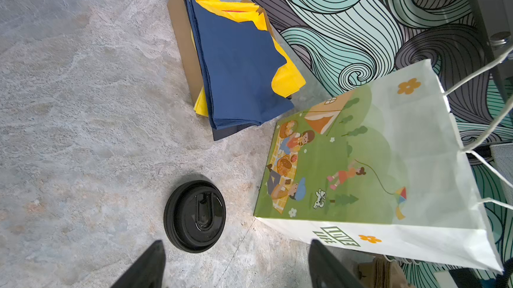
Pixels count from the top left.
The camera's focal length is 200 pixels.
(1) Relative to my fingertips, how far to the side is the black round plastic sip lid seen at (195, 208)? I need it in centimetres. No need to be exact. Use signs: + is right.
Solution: -5
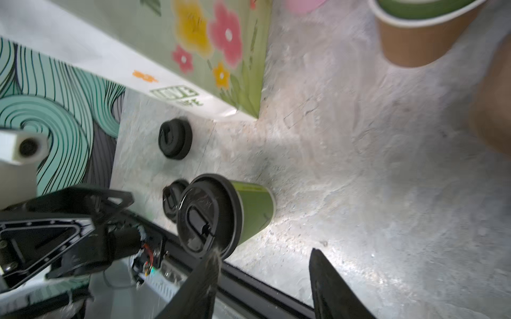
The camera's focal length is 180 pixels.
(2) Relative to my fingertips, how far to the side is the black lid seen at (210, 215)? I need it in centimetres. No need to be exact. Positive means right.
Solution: -5
